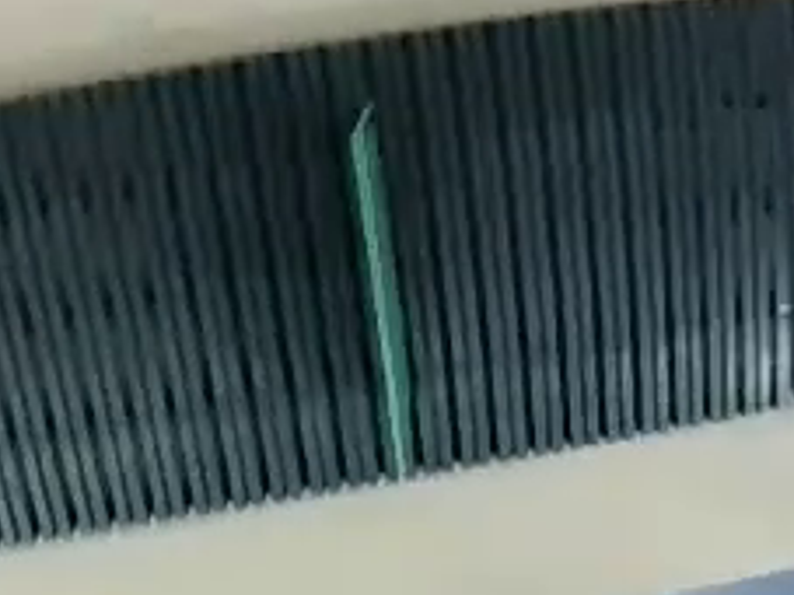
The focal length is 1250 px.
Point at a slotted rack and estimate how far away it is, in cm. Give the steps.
Position in the image: (26, 355)
Endpoints: (256, 57), (332, 491)
Apparent span = √((332 − 256)² + (491 − 57)²) = 441 px
True span ≈ 17.6 cm
Depth = focal length × true span / apparent span = 1250 × 17.6 / 441 = 49.9 cm
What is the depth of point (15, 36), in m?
0.452
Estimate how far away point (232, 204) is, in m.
0.464
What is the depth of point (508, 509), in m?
0.543
